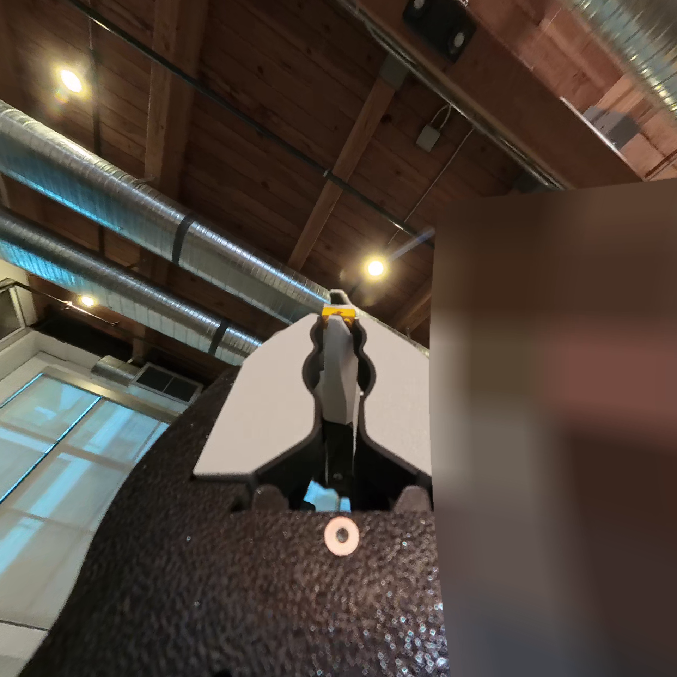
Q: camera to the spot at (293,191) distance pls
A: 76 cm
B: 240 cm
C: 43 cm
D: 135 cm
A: B
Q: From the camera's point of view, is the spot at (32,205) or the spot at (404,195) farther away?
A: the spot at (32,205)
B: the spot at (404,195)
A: A
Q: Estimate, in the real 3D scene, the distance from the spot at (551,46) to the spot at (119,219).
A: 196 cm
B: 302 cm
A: B
